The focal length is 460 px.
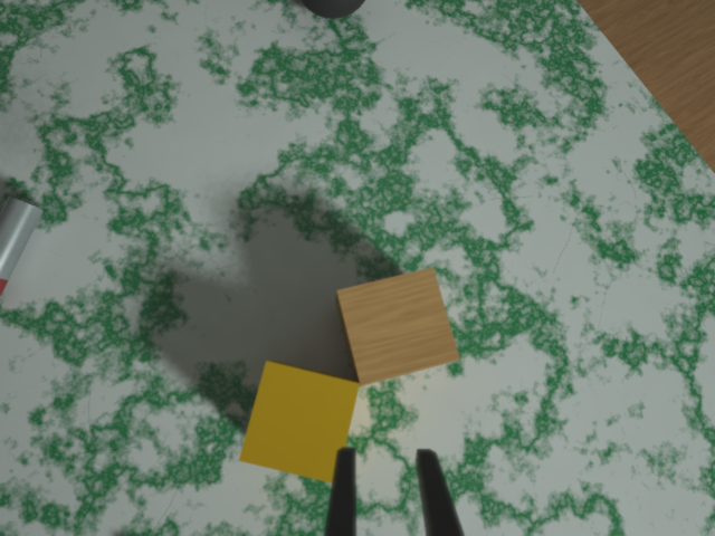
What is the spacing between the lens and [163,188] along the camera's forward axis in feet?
0.741

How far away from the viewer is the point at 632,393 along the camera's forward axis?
0.725ft

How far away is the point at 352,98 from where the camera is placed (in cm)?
24.2

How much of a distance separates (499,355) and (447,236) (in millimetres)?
64

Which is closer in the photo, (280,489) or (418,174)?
(280,489)

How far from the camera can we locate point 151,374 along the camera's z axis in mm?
208

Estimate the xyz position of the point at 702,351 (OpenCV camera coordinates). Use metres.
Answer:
(0.172, 0.042, 0.227)

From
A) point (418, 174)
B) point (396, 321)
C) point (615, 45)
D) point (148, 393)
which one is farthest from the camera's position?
point (615, 45)

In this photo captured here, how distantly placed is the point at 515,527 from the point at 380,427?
0.075 m

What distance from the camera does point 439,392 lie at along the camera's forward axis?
0.705 ft

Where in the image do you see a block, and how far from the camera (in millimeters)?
(299, 420), 173 millimeters

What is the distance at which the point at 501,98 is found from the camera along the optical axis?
248mm

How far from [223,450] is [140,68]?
0.196 meters

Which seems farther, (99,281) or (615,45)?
(615,45)

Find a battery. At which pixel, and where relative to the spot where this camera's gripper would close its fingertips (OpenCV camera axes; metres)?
(15, 233), offset (-0.161, -0.061, 0.092)

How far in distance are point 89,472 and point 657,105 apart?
34.0cm

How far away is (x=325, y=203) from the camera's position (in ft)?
0.754

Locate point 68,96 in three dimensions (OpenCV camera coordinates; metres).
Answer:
(-0.147, -0.087, 0.232)

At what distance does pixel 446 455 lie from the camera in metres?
0.210
